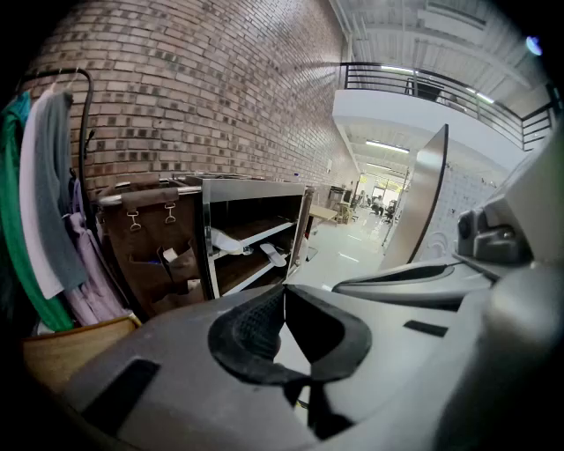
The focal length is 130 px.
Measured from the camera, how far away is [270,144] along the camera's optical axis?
122.4 centimetres

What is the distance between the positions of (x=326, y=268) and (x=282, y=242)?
3.306 feet

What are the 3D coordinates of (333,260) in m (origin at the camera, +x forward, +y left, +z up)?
(2.070, -0.838, -0.616)

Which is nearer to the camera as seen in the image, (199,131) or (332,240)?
(199,131)

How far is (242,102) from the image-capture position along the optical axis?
80.5cm

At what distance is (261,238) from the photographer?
78.4cm

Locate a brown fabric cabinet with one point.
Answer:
[150,247]

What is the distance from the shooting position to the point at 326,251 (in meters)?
2.294

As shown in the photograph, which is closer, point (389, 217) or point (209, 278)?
point (209, 278)

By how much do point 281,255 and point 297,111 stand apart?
1685mm

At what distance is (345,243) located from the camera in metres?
2.765

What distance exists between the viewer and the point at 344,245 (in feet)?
8.777

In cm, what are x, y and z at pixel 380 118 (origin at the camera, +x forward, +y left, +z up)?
(176.1, -182.0, 195.5)

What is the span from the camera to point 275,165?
1393mm

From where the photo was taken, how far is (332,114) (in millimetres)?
2192

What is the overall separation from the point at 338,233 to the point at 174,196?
3.402 m

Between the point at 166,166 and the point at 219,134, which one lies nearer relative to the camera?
the point at 166,166

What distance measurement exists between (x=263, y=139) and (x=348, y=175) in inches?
208.11
